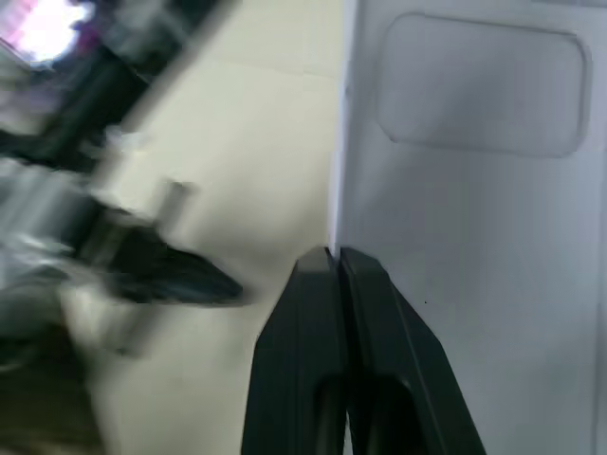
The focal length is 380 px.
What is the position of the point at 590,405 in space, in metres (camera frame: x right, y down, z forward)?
(0.090, 0.055, 0.115)

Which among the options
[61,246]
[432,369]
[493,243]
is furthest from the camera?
[61,246]

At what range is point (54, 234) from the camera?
8.51 inches

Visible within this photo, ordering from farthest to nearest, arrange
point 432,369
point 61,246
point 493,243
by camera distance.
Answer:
point 61,246
point 493,243
point 432,369

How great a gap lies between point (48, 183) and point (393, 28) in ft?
0.690

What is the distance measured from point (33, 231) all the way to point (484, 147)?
23.4 cm

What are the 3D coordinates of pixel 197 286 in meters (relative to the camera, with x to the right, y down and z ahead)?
(-0.068, 0.040, 0.252)

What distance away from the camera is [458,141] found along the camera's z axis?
0.413 feet

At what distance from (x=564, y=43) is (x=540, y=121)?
0.032 metres

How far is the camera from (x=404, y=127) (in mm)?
122

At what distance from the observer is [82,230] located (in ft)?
0.739

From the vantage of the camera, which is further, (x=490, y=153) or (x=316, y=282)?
(x=490, y=153)

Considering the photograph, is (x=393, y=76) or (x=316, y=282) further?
(x=393, y=76)

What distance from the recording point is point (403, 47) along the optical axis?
125 millimetres

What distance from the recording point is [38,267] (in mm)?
231

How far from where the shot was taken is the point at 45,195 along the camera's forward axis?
0.219m

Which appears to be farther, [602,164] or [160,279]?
[160,279]

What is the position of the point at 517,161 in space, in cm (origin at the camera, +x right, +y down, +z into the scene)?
(7.5, -2.3, 12.8)

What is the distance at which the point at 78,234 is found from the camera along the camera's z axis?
22.3 cm

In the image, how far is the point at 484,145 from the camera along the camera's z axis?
5.01 inches

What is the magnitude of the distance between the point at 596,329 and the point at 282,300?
111 millimetres

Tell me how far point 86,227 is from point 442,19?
0.711 feet
